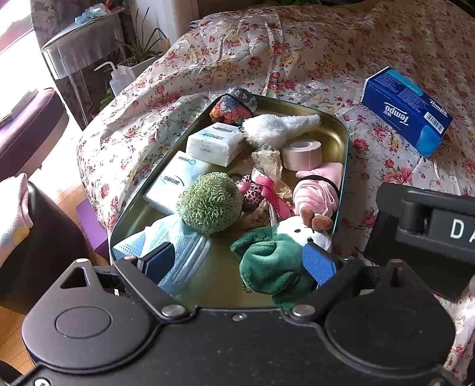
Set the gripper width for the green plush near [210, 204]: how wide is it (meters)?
~0.057 m.
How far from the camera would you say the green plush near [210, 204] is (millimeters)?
~181 mm.
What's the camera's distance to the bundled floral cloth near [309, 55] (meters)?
~0.349 m.
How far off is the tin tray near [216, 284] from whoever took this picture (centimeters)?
~20.5 cm.
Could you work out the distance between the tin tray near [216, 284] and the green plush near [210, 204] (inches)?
~3.3 in.
